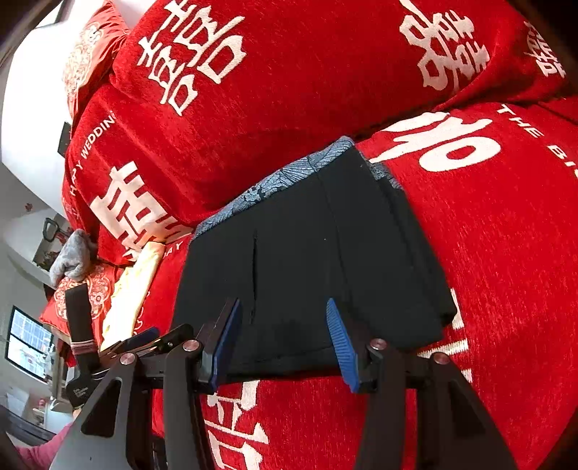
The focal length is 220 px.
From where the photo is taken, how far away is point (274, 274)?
0.591 feet

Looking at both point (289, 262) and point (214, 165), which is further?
point (214, 165)

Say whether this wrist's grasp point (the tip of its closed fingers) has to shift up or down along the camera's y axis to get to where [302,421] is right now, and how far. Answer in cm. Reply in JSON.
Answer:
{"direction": "down", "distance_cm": 10.9}

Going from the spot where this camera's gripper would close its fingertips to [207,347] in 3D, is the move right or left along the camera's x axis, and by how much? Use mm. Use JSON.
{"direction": "left", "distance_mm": 30}

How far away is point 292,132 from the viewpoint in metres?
0.33

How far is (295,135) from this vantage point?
0.34 metres

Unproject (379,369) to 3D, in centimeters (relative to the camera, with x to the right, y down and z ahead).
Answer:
(3.4, 4.3, 6.4)

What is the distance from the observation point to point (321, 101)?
0.933 feet

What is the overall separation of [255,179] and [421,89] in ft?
1.16

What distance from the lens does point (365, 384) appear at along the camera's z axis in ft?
0.20

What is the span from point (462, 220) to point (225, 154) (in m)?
0.38

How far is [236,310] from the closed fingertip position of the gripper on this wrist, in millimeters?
33

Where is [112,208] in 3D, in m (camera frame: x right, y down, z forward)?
(-0.554, -0.124, 0.556)

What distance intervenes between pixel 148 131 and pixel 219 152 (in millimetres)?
220

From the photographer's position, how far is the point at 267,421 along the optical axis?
0.16 meters

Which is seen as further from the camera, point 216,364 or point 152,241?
point 152,241

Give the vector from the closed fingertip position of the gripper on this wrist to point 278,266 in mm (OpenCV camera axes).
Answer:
(-5, -20, 52)

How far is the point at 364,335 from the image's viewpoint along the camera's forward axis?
82 mm

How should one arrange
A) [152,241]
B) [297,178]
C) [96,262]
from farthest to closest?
[96,262], [152,241], [297,178]

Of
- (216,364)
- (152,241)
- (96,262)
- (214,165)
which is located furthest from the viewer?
(96,262)

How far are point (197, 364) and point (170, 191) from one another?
0.52m

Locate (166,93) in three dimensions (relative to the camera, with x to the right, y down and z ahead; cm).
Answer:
(-24.0, -31.5, 32.8)

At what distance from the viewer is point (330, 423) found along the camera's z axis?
0.13 m

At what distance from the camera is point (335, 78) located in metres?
0.25

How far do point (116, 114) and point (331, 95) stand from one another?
1.747ft

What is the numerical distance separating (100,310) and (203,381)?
0.86m

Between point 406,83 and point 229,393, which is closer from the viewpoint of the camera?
point 229,393
